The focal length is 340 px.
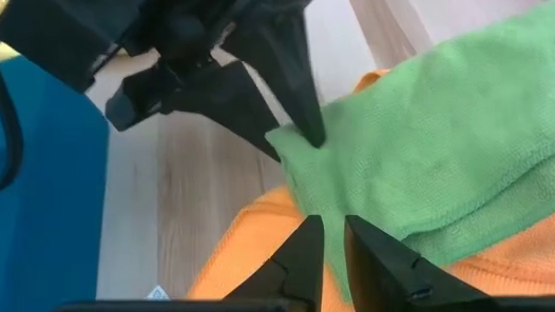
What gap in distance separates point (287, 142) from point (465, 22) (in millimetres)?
164

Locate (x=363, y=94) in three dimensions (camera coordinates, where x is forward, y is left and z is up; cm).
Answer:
(20.2, -5.1, 3.6)

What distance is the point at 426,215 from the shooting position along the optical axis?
15.5 centimetres

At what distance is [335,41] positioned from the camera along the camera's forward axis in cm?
27.1

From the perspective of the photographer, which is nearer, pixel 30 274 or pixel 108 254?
pixel 30 274

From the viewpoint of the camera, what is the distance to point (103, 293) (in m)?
0.221

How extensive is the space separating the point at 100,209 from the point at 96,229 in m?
0.016

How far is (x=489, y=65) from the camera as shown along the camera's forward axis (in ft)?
0.591

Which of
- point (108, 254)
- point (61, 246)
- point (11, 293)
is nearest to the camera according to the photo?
point (11, 293)

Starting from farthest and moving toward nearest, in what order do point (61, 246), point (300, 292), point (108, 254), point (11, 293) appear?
point (108, 254) → point (61, 246) → point (11, 293) → point (300, 292)

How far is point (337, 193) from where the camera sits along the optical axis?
0.181 meters

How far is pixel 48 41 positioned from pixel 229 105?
0.283 feet

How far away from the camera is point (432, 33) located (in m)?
0.248

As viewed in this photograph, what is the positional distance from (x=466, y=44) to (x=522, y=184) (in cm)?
8.6

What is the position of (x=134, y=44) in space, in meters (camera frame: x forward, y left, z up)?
(0.175, 0.070, 0.054)

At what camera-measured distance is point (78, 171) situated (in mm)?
239

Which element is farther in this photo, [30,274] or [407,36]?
[407,36]

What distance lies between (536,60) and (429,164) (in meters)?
0.077

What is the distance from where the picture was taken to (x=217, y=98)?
194 millimetres

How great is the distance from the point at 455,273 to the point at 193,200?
165 millimetres

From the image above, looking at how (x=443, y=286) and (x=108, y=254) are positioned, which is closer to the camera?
(x=443, y=286)

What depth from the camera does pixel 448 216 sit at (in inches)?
5.98

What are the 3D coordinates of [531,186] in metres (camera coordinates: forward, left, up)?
(0.146, -0.115, -0.013)
